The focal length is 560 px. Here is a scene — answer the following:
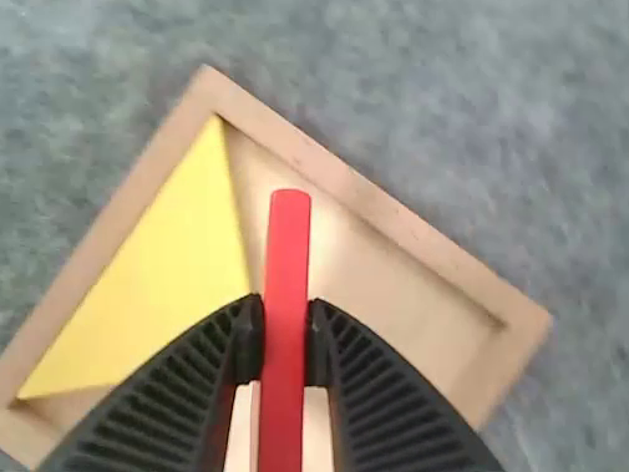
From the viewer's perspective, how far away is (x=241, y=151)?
15.8 cm

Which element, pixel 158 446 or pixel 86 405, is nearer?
pixel 158 446

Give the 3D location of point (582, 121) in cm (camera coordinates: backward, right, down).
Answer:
(-16.9, 8.1, -3.5)

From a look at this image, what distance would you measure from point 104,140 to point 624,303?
16.3 cm

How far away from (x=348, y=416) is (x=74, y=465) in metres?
0.042

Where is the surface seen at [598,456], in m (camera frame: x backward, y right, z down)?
(-0.172, 0.087, 0.067)

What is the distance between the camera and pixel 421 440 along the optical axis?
0.090 m

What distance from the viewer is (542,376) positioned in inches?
6.72

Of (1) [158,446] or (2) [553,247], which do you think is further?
(2) [553,247]

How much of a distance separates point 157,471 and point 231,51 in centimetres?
12.1

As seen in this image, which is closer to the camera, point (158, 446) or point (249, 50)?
point (158, 446)

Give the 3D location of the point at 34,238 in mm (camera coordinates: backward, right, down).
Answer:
(-164, -81, 1)

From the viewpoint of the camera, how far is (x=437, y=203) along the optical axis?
0.168 m

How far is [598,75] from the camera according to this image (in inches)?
6.65

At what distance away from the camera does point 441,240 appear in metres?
0.162

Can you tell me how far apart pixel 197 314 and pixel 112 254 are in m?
0.028

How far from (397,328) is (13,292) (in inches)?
4.44

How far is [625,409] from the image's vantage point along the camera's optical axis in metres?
0.172

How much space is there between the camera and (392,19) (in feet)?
0.544

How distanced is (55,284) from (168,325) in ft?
0.109

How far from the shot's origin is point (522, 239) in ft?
0.557
